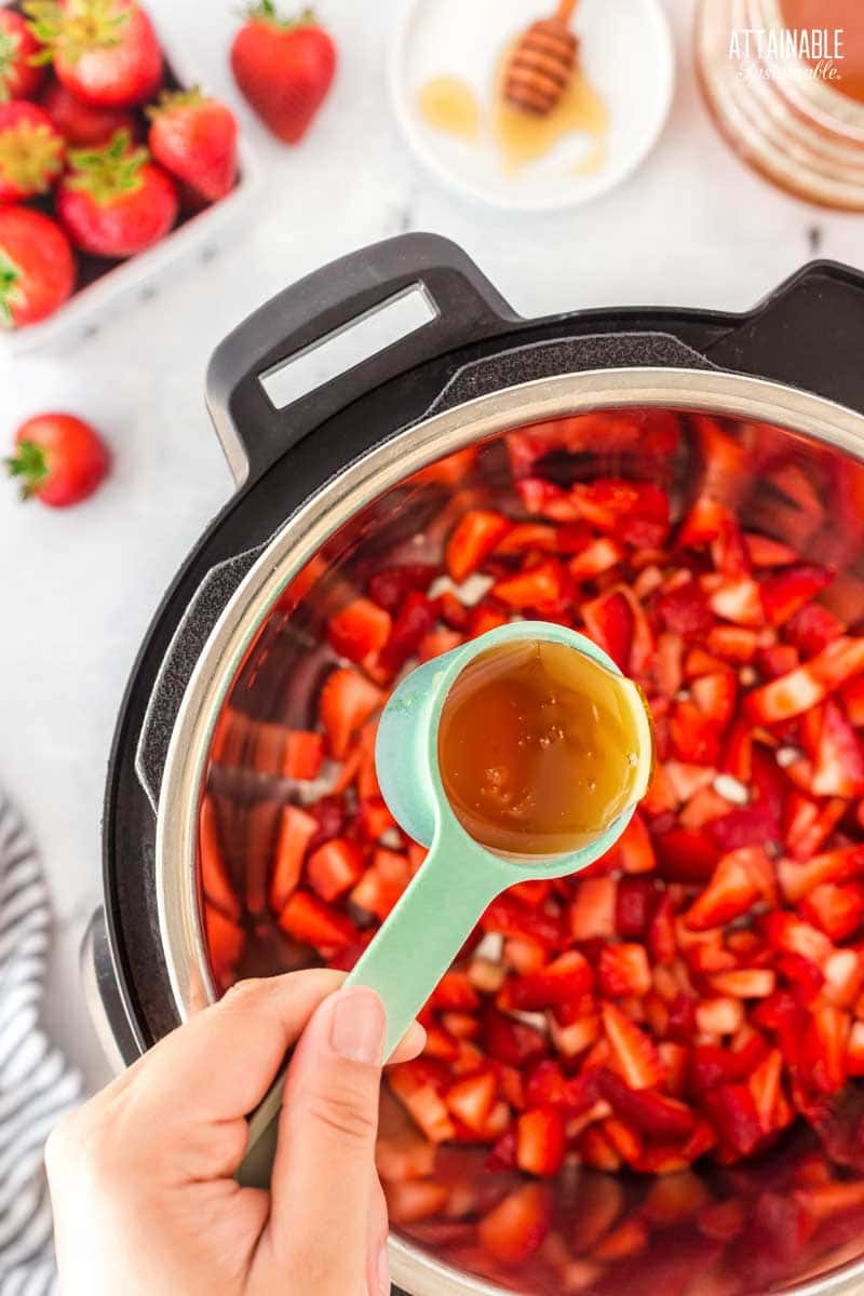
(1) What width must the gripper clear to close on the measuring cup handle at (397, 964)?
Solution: 1.7 cm
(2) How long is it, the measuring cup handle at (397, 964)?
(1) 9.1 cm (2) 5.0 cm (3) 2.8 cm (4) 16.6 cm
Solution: 1
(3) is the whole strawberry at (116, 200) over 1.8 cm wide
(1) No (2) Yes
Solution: 2
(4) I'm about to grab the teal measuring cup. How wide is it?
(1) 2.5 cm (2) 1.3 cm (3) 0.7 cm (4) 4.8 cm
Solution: 4
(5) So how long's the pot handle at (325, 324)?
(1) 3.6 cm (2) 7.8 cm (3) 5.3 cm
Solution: 2
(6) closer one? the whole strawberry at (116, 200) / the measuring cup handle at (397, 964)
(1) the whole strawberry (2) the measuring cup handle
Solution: 2
